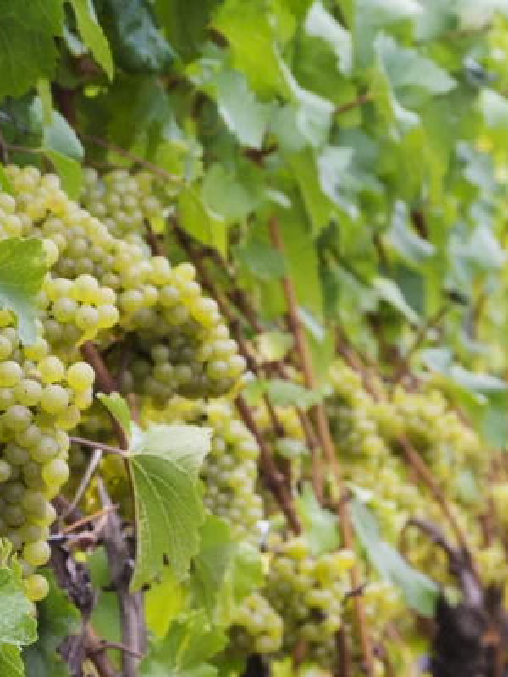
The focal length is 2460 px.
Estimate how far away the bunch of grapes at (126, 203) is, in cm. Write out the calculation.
Opposite edges: (81, 194), (174, 194)
Physical size: about 6.8 cm
Apparent size = 174 - 81 = 93 px
Distance from the camera = focal length * physical size / apparent size = 2460 * 6.8 / 93 = 179.9 cm
